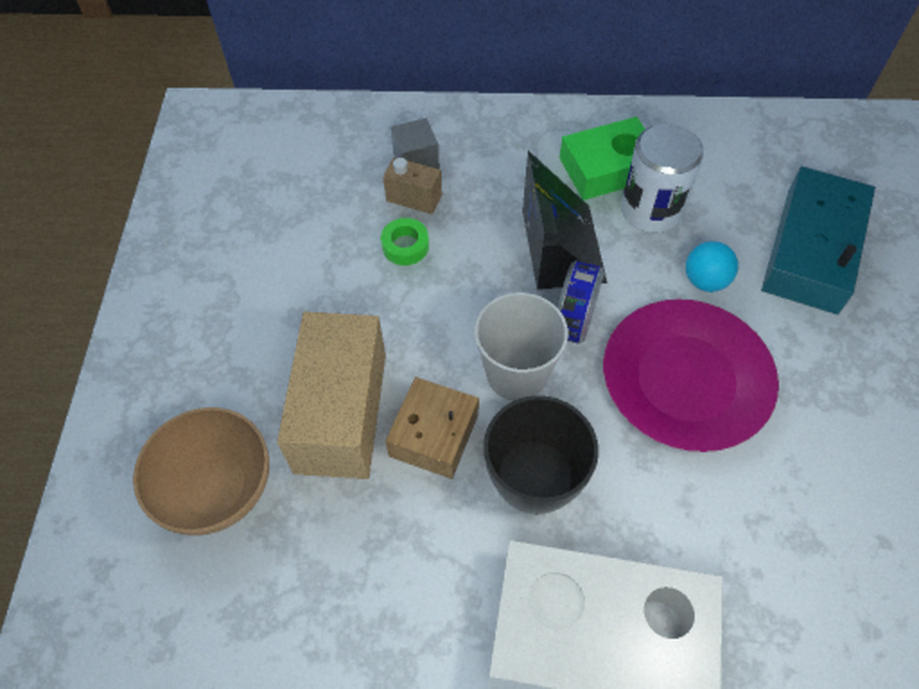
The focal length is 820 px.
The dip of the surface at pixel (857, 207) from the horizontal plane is 3 degrees.
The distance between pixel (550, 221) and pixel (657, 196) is 14 cm.
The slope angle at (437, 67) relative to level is 90 degrees.
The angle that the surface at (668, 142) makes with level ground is 0 degrees.
